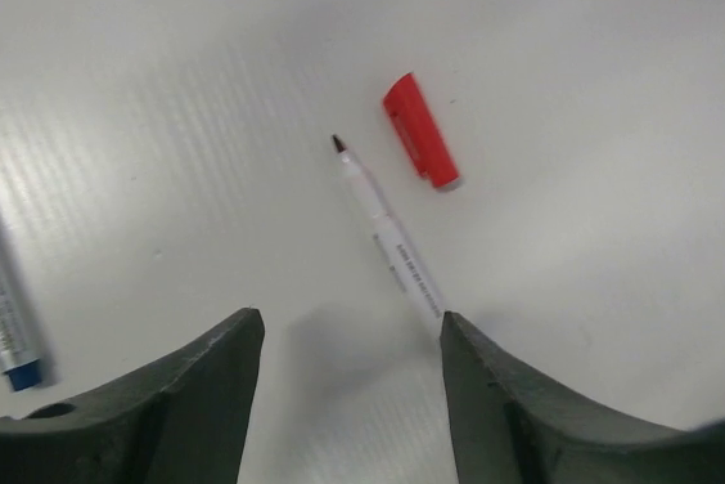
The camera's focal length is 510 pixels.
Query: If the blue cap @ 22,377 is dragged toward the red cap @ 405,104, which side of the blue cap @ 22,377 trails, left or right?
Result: Left.
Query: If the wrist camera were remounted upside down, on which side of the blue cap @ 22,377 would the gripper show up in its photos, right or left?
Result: Left.
